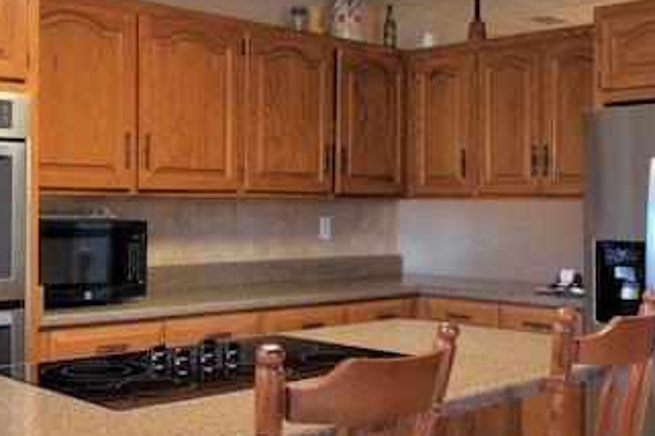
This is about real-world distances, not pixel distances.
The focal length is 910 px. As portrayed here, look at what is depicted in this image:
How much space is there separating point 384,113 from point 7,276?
2419 millimetres

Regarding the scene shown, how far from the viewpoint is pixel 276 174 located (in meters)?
4.28

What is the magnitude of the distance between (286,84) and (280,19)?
1.77 ft

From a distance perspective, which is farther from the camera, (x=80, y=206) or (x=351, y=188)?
(x=351, y=188)

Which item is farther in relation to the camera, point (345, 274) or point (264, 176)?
point (345, 274)

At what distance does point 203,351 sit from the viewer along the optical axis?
6.90ft

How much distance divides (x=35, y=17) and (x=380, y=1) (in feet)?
7.89

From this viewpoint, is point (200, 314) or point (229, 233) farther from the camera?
point (229, 233)

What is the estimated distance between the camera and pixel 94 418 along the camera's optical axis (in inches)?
59.5

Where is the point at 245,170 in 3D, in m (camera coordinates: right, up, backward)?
(-0.37, 0.22, -4.15)

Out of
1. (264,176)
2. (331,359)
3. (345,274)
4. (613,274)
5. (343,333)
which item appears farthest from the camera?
(345,274)

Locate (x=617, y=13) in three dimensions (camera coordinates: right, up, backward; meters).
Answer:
(1.14, 0.81, -3.77)

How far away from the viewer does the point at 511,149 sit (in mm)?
4553

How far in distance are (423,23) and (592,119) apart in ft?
6.51

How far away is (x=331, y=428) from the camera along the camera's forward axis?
1.52 meters

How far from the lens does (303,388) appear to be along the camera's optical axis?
1.22 m

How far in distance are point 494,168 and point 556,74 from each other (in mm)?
530

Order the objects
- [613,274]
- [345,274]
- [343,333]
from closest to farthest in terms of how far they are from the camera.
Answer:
[343,333], [613,274], [345,274]

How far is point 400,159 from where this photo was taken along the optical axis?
493 centimetres

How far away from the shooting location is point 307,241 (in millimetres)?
4898

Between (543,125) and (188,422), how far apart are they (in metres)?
3.29

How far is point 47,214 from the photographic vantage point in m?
3.74

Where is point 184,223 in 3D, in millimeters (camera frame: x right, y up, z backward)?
(-680, -24, -4295)
